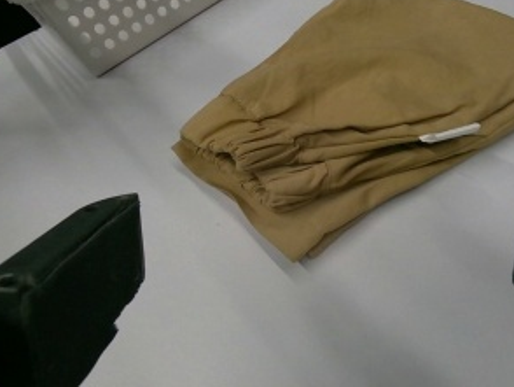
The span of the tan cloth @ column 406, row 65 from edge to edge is 21.4 cm.
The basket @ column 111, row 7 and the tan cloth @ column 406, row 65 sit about 26.3 cm from each other.
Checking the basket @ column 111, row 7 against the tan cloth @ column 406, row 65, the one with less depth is the tan cloth.
